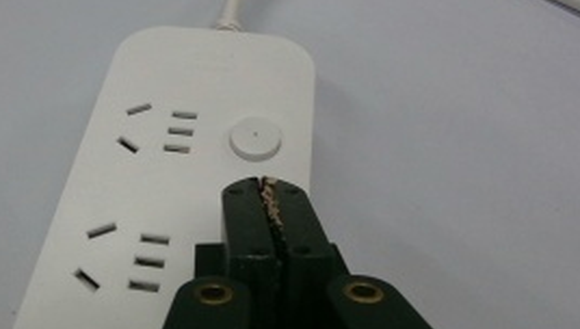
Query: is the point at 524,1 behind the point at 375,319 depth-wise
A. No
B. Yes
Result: B.
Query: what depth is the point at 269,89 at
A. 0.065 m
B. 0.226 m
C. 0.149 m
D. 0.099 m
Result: C.
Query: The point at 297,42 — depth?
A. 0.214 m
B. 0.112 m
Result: A.
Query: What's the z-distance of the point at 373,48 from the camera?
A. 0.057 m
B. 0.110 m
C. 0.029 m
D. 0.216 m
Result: D.
